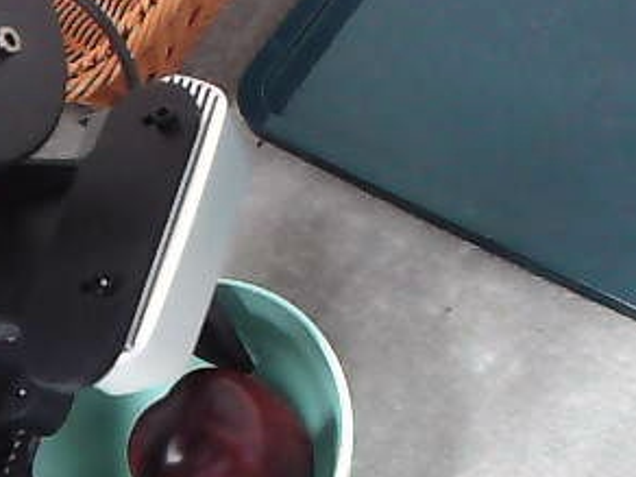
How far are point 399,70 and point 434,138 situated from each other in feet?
0.130

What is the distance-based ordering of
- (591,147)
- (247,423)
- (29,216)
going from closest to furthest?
(29,216) → (247,423) → (591,147)

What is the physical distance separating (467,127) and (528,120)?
23 millimetres

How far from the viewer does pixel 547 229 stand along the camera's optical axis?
0.384 meters

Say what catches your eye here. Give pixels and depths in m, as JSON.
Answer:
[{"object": "dark tray", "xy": [576, 101], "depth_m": 0.408}, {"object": "plum", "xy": [223, 458], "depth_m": 0.310}]

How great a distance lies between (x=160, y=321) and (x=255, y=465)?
128 mm

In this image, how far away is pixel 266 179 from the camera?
432 millimetres

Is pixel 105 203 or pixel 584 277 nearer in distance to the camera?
pixel 105 203

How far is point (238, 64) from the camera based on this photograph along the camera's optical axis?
0.466 meters

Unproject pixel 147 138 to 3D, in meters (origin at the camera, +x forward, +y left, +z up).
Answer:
(0.220, 0.038, 0.023)

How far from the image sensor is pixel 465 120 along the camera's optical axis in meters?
0.417

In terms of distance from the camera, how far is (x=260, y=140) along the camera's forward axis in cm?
44.3

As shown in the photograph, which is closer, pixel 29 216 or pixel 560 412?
pixel 29 216

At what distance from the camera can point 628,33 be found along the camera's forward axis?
0.417 m

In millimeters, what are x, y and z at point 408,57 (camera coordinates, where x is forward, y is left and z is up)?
(440, -38, 77)

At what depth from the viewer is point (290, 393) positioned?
360mm

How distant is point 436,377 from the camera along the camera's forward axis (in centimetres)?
36.9

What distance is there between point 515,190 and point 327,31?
0.122 metres
